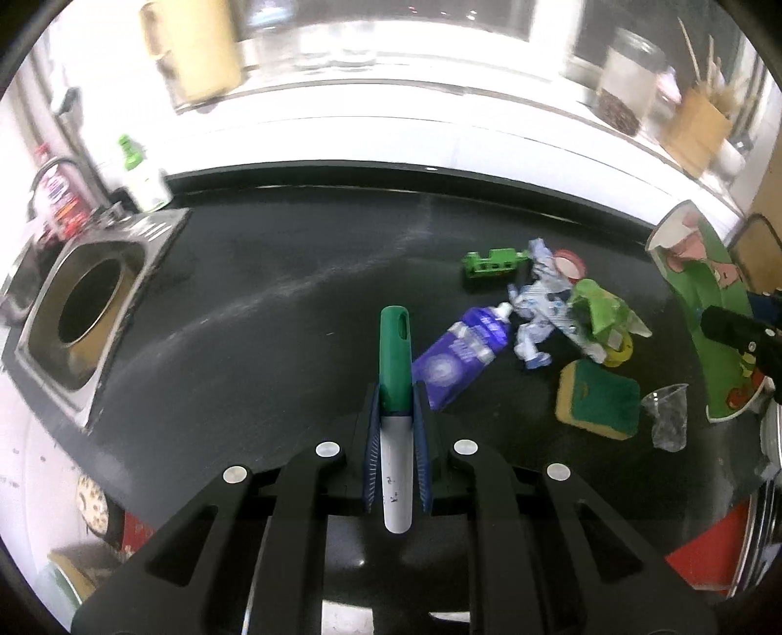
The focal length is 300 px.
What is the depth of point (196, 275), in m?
0.344
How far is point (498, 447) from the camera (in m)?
0.247
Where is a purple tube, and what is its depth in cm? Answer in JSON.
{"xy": [462, 352], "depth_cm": 28.3}
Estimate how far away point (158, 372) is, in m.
0.272
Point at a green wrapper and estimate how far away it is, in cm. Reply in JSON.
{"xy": [599, 306], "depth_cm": 23.5}
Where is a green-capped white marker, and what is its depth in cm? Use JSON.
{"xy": [395, 362], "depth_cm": 12.0}
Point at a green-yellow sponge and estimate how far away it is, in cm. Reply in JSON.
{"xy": [599, 398], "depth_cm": 23.9}
